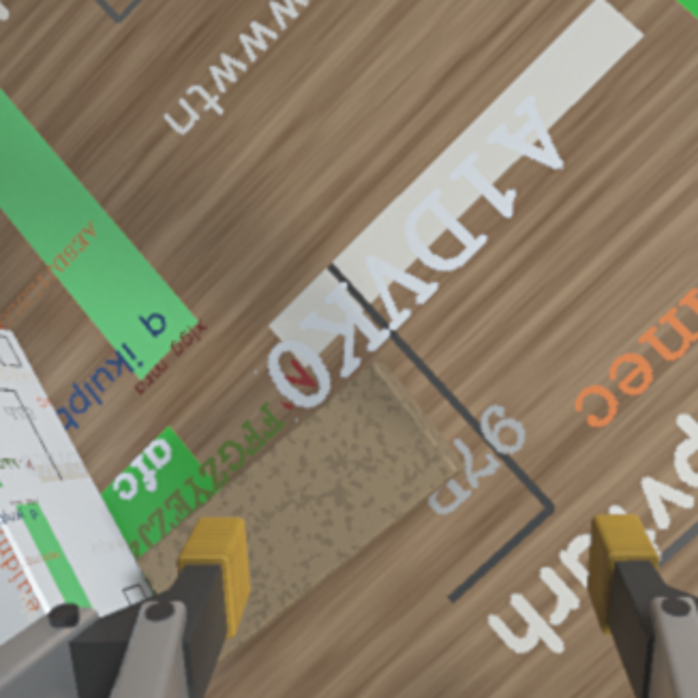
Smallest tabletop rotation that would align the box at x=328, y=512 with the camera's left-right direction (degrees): 38
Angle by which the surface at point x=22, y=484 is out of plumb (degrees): 0
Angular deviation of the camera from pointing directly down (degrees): 19
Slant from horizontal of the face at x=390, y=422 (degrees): 0
